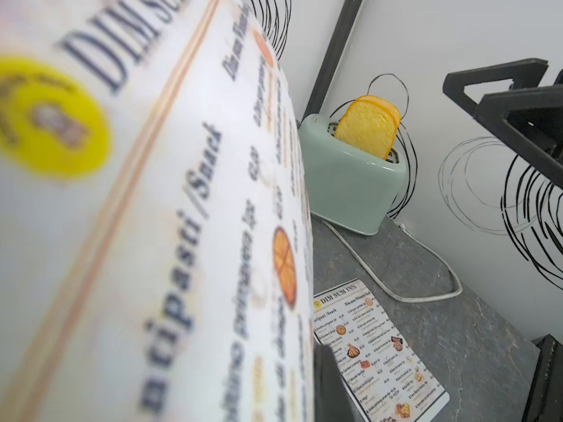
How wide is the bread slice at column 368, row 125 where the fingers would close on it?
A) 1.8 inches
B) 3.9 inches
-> B)
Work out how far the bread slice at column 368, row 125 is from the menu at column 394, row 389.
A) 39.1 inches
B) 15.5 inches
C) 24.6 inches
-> B)
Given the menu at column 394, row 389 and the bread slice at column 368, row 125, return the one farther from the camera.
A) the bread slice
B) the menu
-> A)
